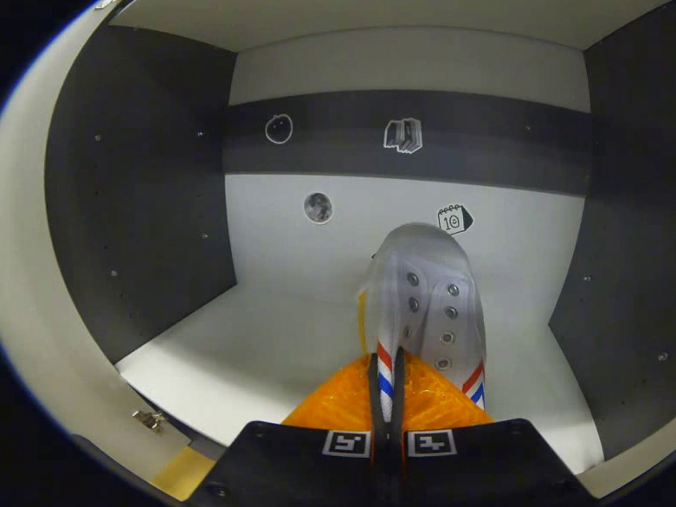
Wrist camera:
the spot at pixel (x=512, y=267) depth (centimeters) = 28.9
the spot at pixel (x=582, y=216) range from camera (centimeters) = 22.9
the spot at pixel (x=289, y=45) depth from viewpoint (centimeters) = 28.1
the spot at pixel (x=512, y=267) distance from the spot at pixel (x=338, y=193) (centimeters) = 24.2
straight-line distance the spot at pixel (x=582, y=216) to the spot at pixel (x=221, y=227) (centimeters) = 50.4
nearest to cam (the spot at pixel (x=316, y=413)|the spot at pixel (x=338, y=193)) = spot at pixel (x=316, y=413)
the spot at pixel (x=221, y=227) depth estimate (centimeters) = 40.7
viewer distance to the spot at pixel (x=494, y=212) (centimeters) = 27.6
